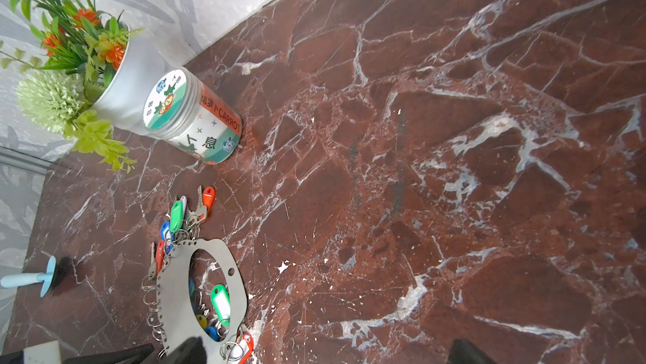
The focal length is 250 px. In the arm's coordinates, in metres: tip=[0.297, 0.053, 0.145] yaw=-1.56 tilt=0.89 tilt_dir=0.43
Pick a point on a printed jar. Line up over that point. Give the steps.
Printed jar: at (189, 118)
Going straight down, the gripper lands at: (393, 319)
Gap right in the image ~ -0.196 m
Gap up in the image ~ 0.200 m
Image right, in the arm's axes = (cos(yaw), sin(yaw)) = (cos(-1.56), sin(-1.56)) = (0.011, -1.000)
Image up, in the arm's axes = (-sin(yaw), cos(yaw)) = (1.000, 0.011)
Move = gap right * image right + gap up * image up = -0.196 * (0.011, -1.000) + 0.200 * (1.000, 0.011) = (0.198, 0.198) m
Target = tip + move = (0.297, 0.053) + (0.198, 0.198) = (0.495, 0.251) m
Distance to move = sqrt(0.198**2 + 0.198**2) = 0.280 m
Already lined up (within 0.02 m)? 0.280 >= 0.02, so no
